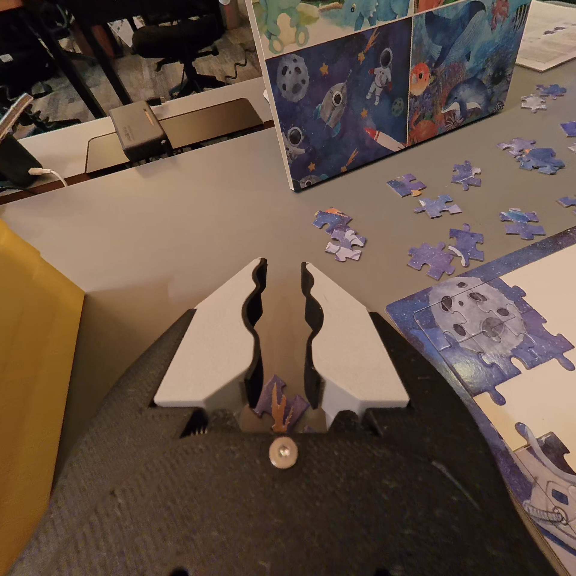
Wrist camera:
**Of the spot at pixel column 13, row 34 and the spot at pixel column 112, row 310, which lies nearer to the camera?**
The spot at pixel column 112, row 310 is nearer.

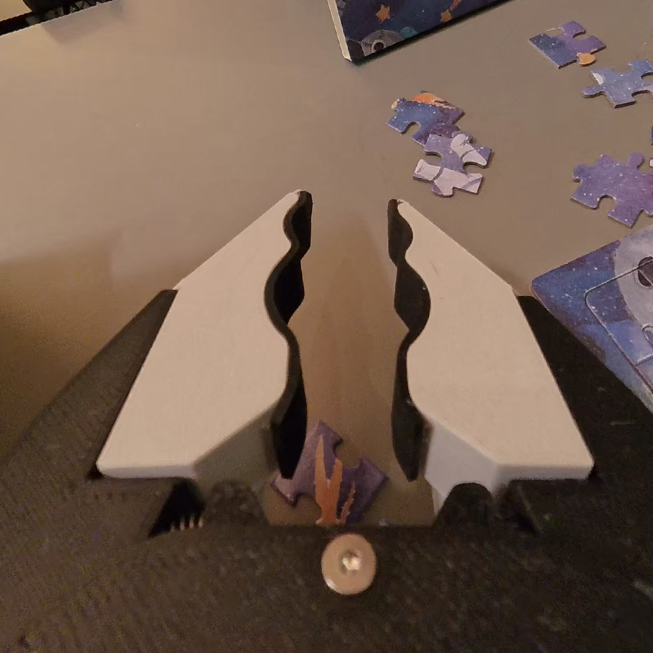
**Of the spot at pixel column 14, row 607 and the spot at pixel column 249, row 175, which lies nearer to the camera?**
The spot at pixel column 14, row 607 is nearer.

